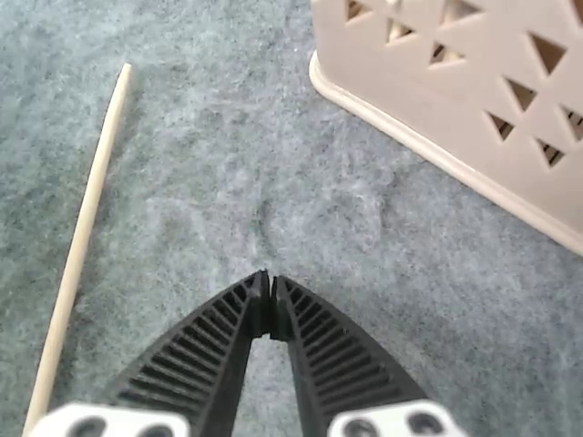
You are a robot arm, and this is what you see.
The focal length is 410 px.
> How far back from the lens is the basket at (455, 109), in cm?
13.6 centimetres
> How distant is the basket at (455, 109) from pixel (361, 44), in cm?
3.9 centimetres
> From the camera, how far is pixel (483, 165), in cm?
14.9 centimetres
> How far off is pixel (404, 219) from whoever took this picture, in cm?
15.7 centimetres
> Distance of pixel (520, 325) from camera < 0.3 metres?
Yep
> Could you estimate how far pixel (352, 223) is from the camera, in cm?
16.0 centimetres
